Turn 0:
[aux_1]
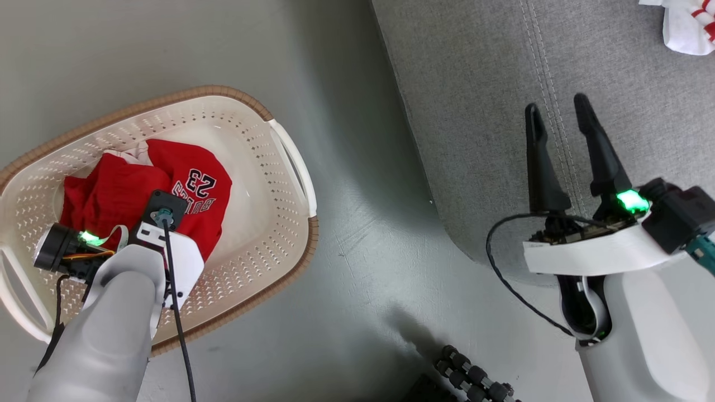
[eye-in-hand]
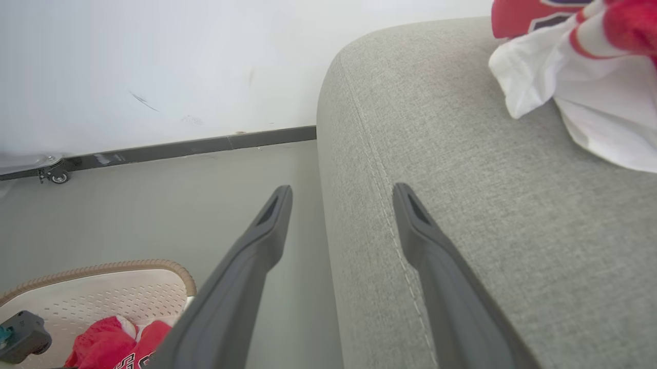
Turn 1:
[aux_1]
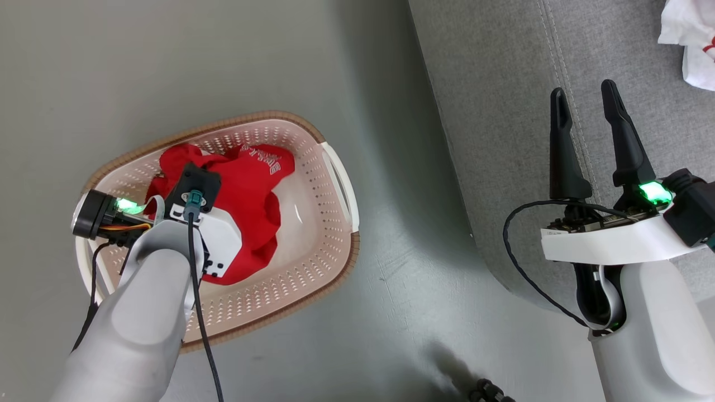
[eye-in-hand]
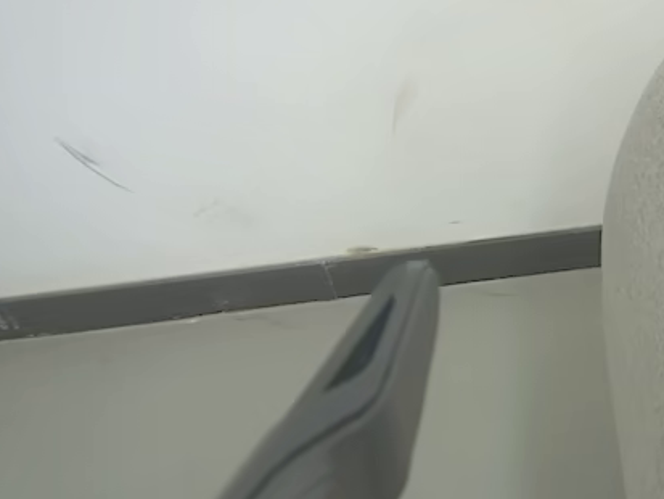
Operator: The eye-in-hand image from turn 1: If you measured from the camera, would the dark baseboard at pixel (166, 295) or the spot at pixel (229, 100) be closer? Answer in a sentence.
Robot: Of the dark baseboard at pixel (166, 295) and the spot at pixel (229, 100), the one in front from the camera's view is the spot at pixel (229, 100).
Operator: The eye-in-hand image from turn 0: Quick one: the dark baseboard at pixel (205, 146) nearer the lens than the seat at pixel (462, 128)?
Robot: no
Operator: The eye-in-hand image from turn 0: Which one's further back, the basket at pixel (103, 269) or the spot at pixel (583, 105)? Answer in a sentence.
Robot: Given the basket at pixel (103, 269) and the spot at pixel (583, 105), the farther one from the lens is the basket at pixel (103, 269).
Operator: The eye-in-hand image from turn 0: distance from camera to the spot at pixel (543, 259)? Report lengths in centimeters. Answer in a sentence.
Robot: The camera sees the spot at pixel (543, 259) at a depth of 10.0 cm.
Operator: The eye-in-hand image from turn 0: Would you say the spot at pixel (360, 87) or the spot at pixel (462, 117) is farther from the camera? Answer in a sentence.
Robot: Comparing the spot at pixel (462, 117) and the spot at pixel (360, 87), the more distant object is the spot at pixel (360, 87).
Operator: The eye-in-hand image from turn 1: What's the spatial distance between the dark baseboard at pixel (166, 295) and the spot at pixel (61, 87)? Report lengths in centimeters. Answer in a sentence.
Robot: The dark baseboard at pixel (166, 295) and the spot at pixel (61, 87) are 21.4 cm apart.
